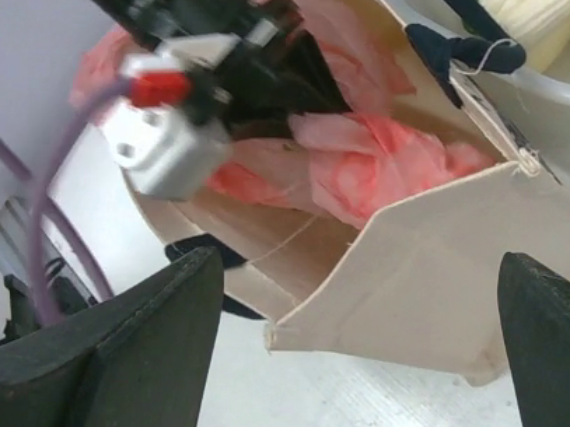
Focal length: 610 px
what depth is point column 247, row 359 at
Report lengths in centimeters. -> 59.8 cm from the camera.
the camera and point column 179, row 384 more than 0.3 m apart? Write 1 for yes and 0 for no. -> 0
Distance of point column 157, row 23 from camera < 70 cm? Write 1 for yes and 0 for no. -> 1
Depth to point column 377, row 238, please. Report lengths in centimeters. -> Its depth is about 25.6 cm.
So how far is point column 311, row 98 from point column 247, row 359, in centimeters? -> About 33.8 cm.
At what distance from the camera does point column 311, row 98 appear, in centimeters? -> 33.2 cm, roughly.
